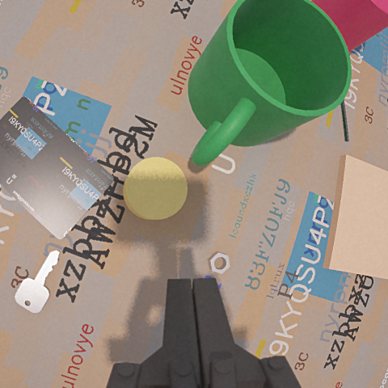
Measured along the approach axis, the fingertips are short of the cylinder at <155, 188> by 9 centimeters.
The along-axis distance from the fingertips to the key at <36, 287> works out to 6 centimeters.
The nut at <224, 265> sits 11 centimeters from the gripper's fingertips.
The separation between the fingertips and the mug at <278, 63> measures 19 centimeters.
The lateral move that lines the hand up with the card at <42, 167> is 9 centimeters to the left.
Pointing the fingers straight at the hex key at <344, 121> calls for a shift of 14 centimeters to the right and 2 centimeters up.
To center on the cylinder at <155, 188>, the arm must translate left.
For the fingertips to be even with the tile at <369, 220>, the arm must advance 12 centimeters.
